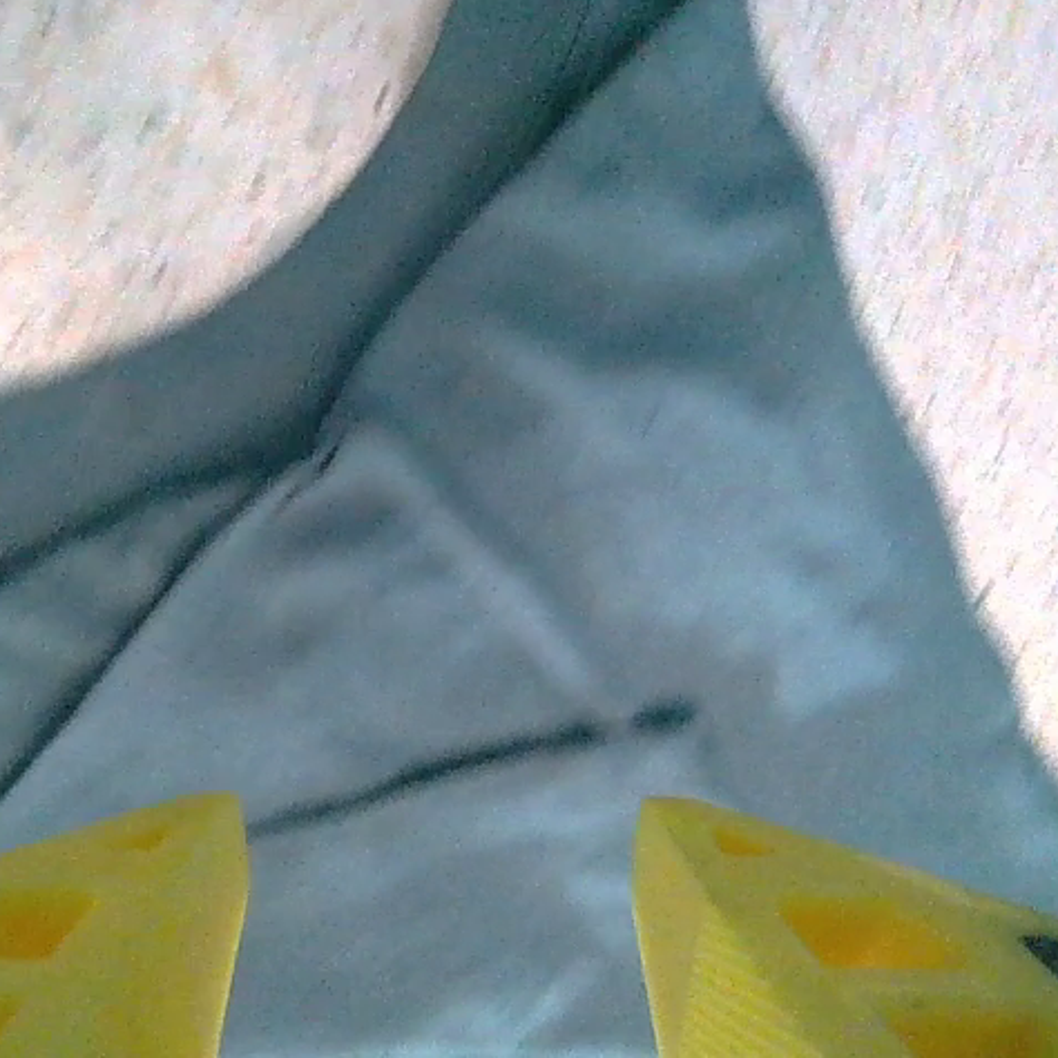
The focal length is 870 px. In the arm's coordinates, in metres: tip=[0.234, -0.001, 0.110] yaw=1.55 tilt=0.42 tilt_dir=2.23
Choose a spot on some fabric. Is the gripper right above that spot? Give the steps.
Fabric: at (523, 521)
Spot straight below the gripper: (286, 590)
Offset right in the picture ≈ 0.054 m
Offset up in the picture ≈ 0.012 m
Picture right, in the arm's axes = (cos(yaw), sin(yaw)) = (cos(1.55), sin(1.55)) = (0.021, 1.000)
Picture up, in the arm's axes = (-sin(yaw), cos(yaw)) = (-1.000, 0.021)
Move = offset right × picture right + offset up × picture up = 0.054 × (0.021, 1.000) + 0.012 × (-1.000, 0.021) = (-0.011, 0.054) m
Target = tip + move = (0.234, -0.001) + (-0.011, 0.054) = (0.223, 0.053) m
Distance to move = √((-0.011)² + 0.054²) = 0.055 m
Lined up (within 0.02 m)? 0.055 ≥ 0.02, so no
